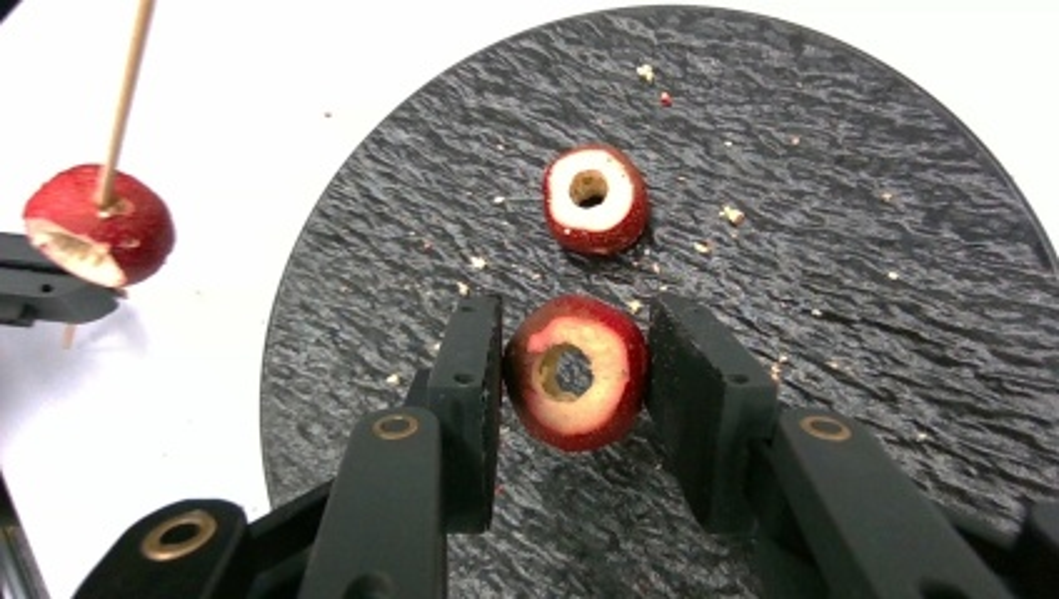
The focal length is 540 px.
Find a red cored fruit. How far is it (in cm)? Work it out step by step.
Pixel: (578, 420)
Edge pixels: (576, 295), (576, 450)
Apparent size = 450 − 295 = 155 px
Physical size ≈ 2.5 cm
Distance from the camera = focal length × physical size / apparent size = 540 × 2.5 / 155 = 8.7 cm
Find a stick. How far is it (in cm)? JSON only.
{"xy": [103, 193], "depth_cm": 13.2}
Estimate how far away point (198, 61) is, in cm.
26.4
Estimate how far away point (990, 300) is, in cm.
12.0
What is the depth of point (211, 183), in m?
0.238
